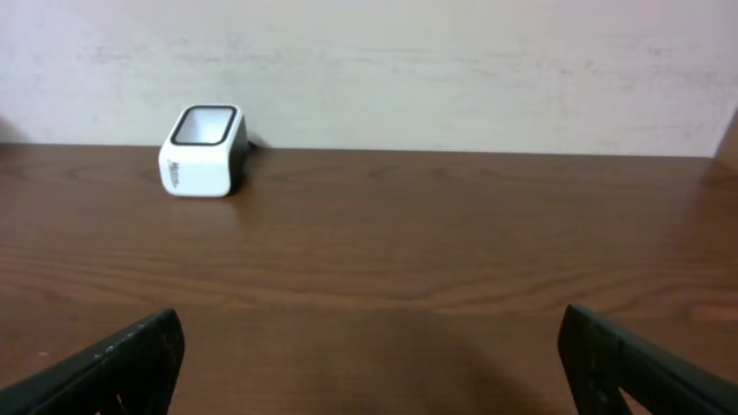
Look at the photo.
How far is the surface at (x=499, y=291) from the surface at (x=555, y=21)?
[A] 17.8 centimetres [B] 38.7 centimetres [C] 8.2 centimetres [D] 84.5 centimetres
[B] 38.7 centimetres

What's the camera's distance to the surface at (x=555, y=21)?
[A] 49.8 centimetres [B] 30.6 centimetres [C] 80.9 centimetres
[A] 49.8 centimetres

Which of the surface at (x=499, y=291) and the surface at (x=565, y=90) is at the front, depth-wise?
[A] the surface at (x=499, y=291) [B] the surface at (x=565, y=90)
[A] the surface at (x=499, y=291)

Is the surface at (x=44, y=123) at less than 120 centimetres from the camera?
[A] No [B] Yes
[B] Yes

